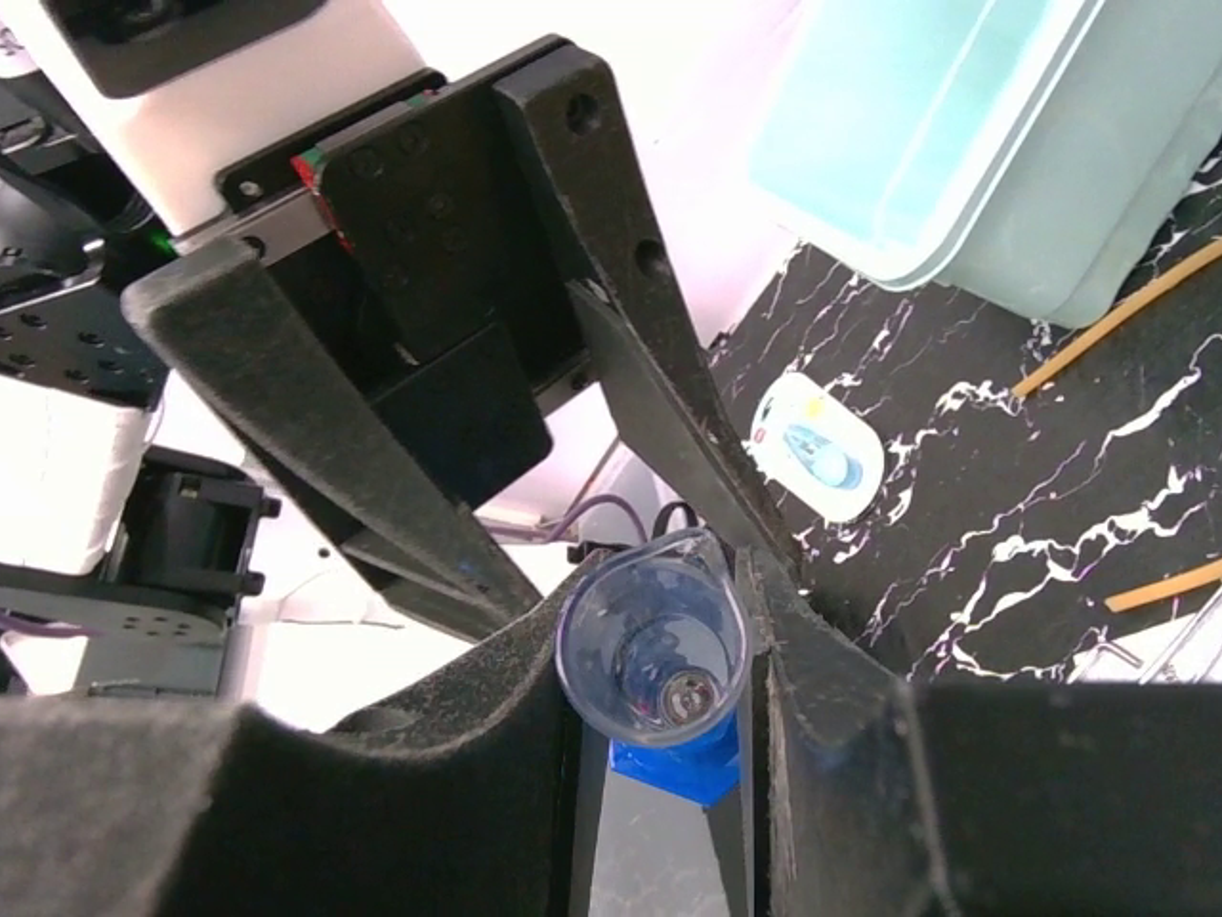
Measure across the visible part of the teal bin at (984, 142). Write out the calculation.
Real span ≈ 24.1 cm
Opposite edges: (749, 163), (1200, 163)
Span in the image = 1200 − 749 = 451 px
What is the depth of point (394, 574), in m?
0.191
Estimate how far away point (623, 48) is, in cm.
61.2
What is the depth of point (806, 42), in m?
0.479
